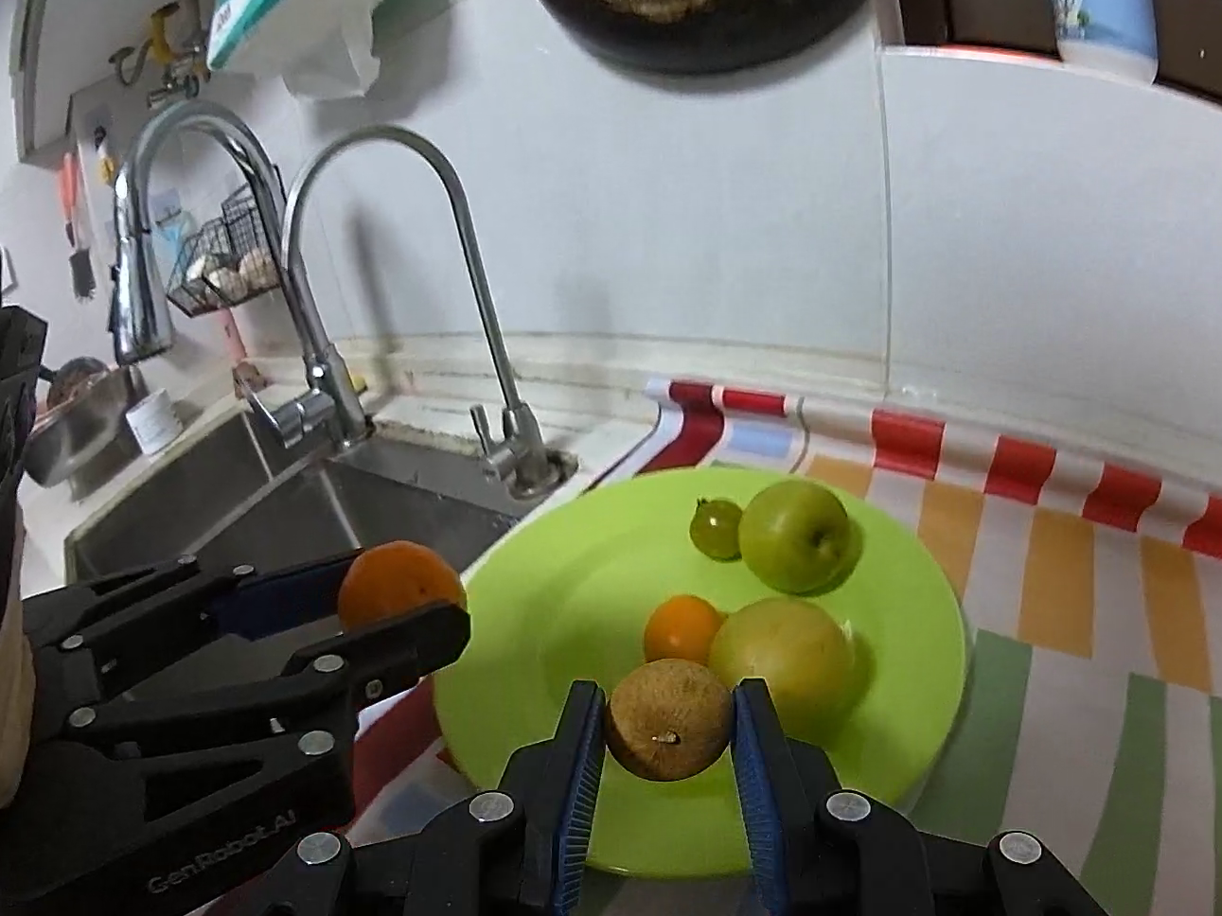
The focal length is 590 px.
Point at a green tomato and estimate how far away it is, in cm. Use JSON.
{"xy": [714, 526], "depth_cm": 27.4}
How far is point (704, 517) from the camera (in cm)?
27.7
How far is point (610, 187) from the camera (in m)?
0.334
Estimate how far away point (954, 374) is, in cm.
29.9
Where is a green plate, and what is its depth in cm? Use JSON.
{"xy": [566, 595], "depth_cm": 27.5}
